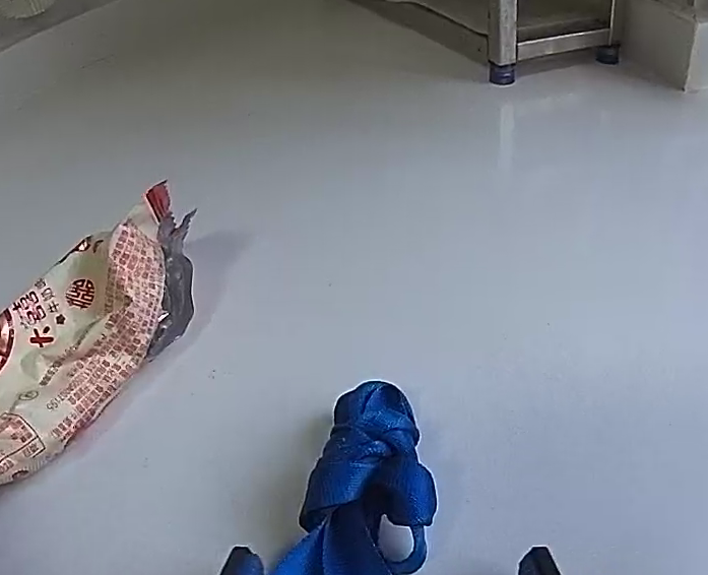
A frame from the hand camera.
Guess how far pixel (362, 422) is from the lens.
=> 0.134 m
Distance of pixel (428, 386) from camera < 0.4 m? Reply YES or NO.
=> YES
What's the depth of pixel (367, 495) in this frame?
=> 0.123 m
